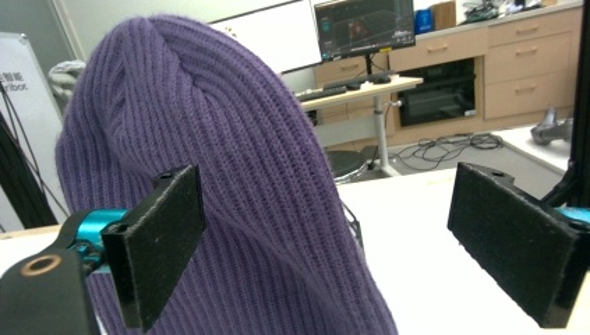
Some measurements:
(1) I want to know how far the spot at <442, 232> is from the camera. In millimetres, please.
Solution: 309 millimetres
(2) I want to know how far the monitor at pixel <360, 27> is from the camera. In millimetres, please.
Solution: 1742 millimetres
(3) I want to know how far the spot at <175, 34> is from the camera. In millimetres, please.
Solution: 151 millimetres
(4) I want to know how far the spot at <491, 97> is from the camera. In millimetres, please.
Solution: 2398 millimetres
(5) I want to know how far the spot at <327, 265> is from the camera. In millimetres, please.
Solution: 144 millimetres
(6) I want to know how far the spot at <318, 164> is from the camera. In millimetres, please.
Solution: 135 millimetres
